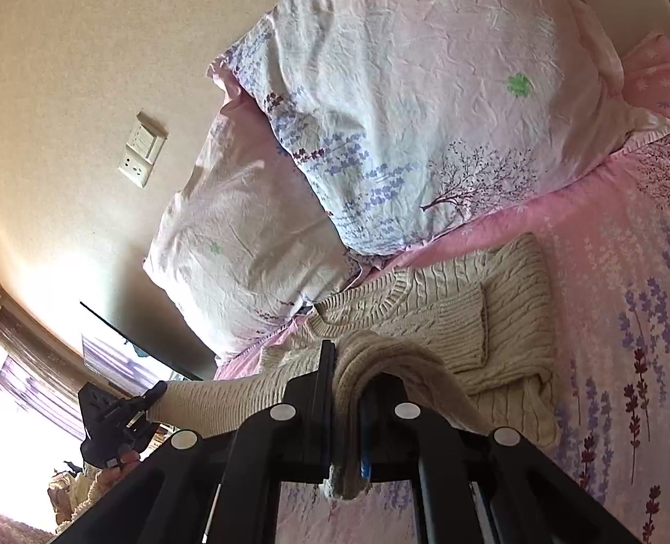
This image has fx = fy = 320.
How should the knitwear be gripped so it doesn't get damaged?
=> Gently, without pulling or snagging the knit.
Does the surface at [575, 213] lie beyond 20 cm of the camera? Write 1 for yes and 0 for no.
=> 1
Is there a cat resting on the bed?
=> No, there is no cat on the bed.
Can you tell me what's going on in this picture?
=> Black grippers are handling a beige cable-knit sweater on a bed with pink floral bedding and two pillows.
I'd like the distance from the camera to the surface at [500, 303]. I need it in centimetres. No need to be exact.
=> 25 cm
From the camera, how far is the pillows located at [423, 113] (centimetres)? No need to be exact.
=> 28 cm
